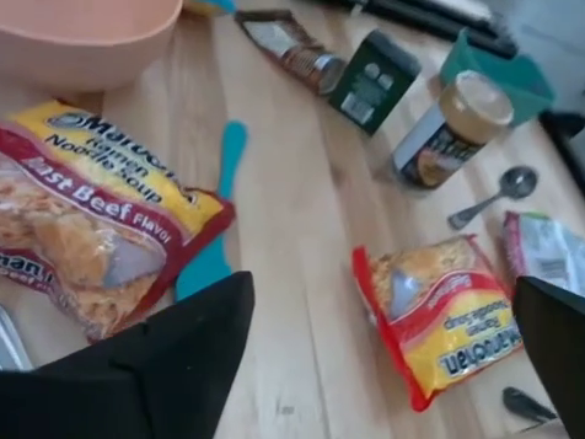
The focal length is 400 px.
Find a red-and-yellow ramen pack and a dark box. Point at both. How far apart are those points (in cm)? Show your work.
Red-and-yellow ramen pack: pixel (79, 221), depth: about 19.0 cm
Dark box: pixel (374, 80), depth: about 36.9 cm
Difference in the image plane: about 20.1 cm
Depth difference = 36.9 - 19.0 = 17.9 cm
Total distance = sqrt(difference in the image plane^2 + depth difference^2) = sqrt(20.1^2 + 17.9^2) = 26.9 cm
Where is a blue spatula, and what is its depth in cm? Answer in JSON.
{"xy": [207, 268], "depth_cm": 25.5}
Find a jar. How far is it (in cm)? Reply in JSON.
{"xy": [455, 129], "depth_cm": 32.6}
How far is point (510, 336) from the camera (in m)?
0.298
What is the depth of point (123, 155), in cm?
22.6
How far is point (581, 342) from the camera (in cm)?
7.9
